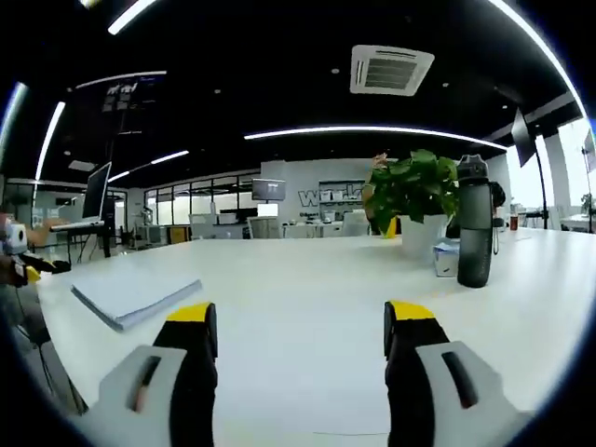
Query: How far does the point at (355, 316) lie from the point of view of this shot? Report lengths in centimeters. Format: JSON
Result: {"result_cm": 23.1}
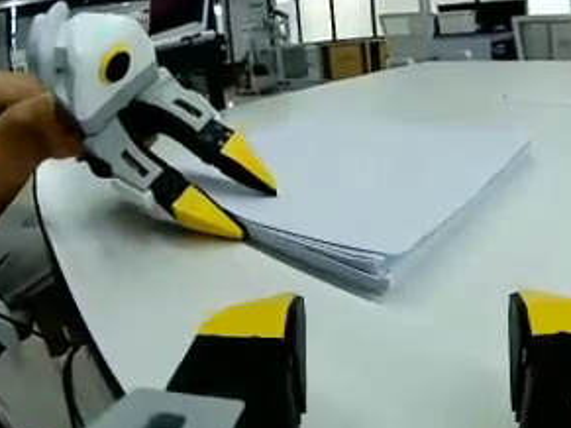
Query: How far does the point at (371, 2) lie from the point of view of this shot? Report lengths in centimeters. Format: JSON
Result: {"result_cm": 498.1}
